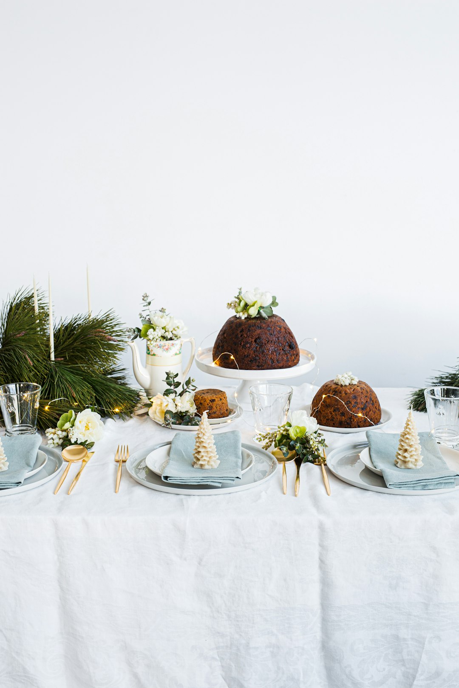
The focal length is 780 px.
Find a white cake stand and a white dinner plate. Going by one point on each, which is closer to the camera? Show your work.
White cake stand: at (254, 374), depth ~ 180.0 cm
White dinner plate: at (245, 481), depth ~ 147.1 cm
Compare the depths: 147.1 < 180.0
Closer: white dinner plate
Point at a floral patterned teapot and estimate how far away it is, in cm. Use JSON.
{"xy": [160, 349], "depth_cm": 194.7}
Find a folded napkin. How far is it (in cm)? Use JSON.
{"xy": [204, 475], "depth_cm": 144.6}
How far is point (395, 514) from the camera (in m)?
1.380
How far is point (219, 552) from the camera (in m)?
1.384
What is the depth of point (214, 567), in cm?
138.6
